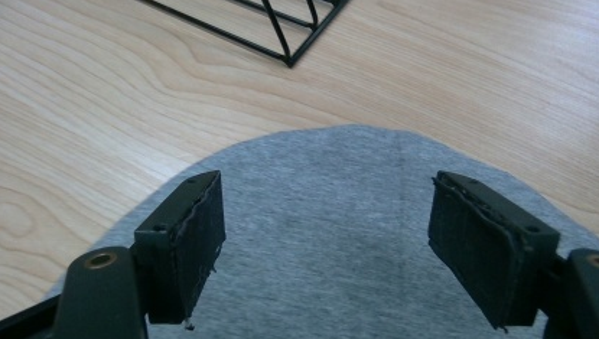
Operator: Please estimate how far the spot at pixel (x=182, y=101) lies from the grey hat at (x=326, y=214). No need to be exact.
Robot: 10 cm
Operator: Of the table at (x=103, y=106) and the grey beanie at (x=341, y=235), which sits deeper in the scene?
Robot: The table
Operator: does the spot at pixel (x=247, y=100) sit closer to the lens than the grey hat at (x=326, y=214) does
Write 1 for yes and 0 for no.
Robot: 0
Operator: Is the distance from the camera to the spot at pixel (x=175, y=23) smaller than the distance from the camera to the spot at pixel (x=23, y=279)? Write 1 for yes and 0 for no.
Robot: 0
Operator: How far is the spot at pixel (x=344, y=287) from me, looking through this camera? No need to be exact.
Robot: 12 cm
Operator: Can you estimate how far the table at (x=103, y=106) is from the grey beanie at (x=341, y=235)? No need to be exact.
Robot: 14 cm
